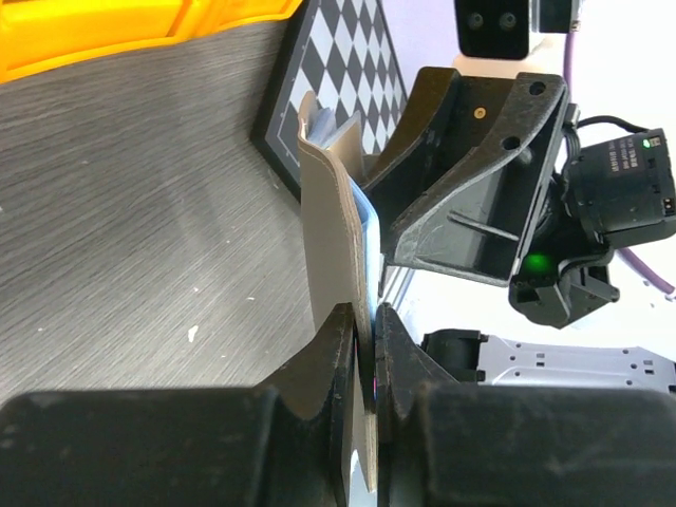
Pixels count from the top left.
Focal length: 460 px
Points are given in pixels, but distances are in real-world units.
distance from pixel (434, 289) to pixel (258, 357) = 57.0cm.
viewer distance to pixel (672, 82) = 57.4cm.
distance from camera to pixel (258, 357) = 36.2cm.
